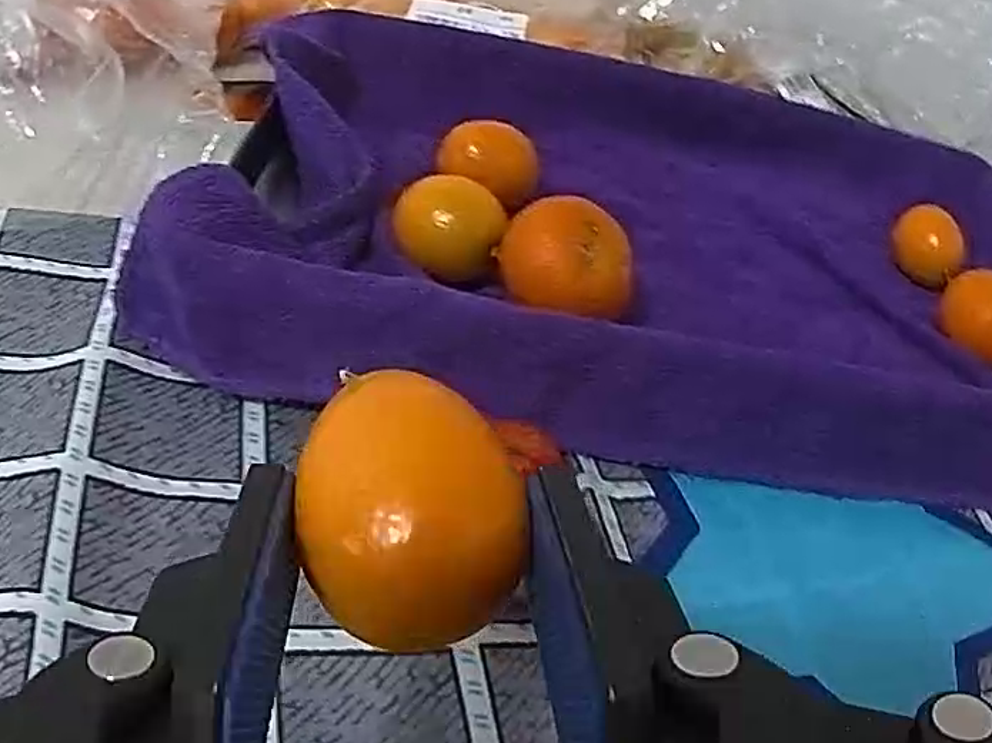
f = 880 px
Input: Is the large orange at pixel column 410, row 496 narrow enough to go between the gripper's fingers at their full opening of 2.4 inches? True or false?
Output: True.
Input: To get to the purple towel at pixel column 862, row 400, which way along the depth axis does the large orange at pixel column 410, row 496 move, closer to the camera or farther from it?
Output: Farther.
Input: From the camera's view, does the large orange at pixel column 410, row 496 sit to the right or to the left of the purple towel at pixel column 862, row 400?
Output: Left.
